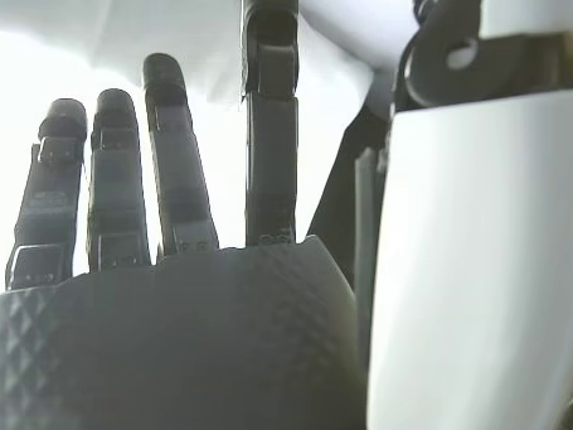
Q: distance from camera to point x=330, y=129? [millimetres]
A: 489 millimetres
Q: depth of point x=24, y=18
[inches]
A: 9.0 inches
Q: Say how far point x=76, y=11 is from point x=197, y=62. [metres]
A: 0.101 metres
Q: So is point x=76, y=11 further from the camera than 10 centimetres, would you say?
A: yes
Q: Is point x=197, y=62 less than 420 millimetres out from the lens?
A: yes
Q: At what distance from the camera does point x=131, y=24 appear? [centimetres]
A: 28.1 centimetres
